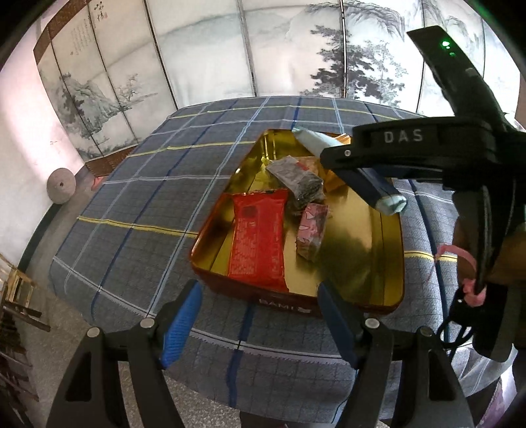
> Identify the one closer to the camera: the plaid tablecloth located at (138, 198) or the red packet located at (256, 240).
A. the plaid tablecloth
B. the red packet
B
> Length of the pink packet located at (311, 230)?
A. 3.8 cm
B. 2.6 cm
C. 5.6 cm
C
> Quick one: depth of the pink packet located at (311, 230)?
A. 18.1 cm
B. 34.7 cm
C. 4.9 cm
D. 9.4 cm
A
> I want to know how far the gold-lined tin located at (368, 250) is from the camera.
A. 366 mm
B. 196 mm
B
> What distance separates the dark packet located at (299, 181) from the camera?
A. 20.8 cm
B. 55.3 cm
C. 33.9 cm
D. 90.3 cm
A
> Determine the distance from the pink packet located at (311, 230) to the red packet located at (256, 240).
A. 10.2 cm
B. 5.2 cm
B
